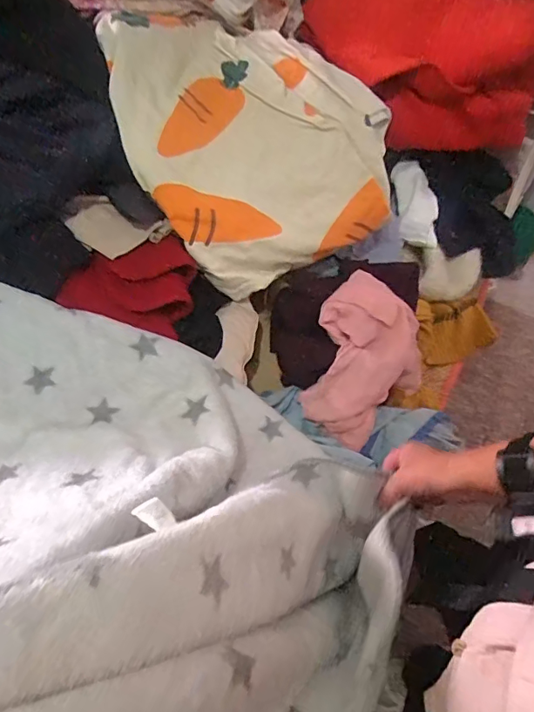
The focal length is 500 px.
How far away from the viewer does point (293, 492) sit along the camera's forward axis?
0.528 m

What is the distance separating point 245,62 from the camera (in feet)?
2.760

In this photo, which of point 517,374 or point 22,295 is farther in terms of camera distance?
point 517,374

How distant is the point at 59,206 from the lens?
731 millimetres

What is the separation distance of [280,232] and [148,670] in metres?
0.627

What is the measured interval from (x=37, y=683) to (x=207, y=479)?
12.70 inches

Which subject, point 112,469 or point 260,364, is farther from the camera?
point 260,364

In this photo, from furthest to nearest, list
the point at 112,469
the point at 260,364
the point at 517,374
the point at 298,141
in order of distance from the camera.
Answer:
the point at 517,374 > the point at 260,364 > the point at 298,141 > the point at 112,469

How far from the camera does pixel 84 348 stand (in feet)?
2.190

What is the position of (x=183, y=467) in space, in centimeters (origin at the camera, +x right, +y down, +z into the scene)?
(-8.7, 11.7, 52.1)

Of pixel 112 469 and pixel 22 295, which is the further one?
pixel 22 295

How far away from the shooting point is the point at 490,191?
3.636 ft

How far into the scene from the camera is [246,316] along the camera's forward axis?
814mm

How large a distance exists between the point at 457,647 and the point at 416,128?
3.043 feet

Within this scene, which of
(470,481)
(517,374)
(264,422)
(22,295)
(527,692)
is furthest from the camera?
(517,374)

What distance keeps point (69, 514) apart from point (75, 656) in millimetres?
272

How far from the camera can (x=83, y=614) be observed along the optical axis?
0.239 metres

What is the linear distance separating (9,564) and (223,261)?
0.498 meters

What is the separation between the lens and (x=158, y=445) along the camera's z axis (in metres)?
0.600

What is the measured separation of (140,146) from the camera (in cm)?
73.8

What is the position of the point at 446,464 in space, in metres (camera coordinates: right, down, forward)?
(0.181, 0.109, 0.497)

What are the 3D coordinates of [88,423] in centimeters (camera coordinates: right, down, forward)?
(-22.3, 8.4, 62.5)

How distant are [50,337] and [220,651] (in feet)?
1.540
